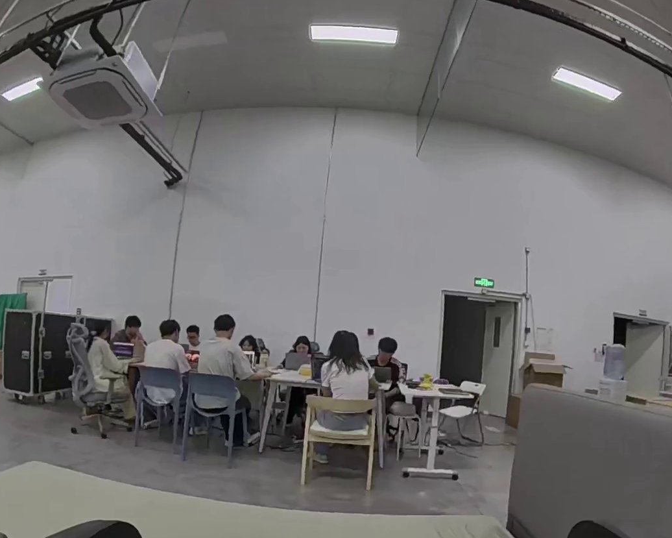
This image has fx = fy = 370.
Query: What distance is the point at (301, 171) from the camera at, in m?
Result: about 6.554m
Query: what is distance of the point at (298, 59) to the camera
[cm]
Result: about 554.5cm
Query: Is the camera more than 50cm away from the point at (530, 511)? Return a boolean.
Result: true
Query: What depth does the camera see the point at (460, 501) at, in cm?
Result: about 221.4cm
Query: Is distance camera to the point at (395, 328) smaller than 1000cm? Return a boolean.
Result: true
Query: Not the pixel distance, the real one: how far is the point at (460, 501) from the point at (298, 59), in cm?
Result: about 630.7cm
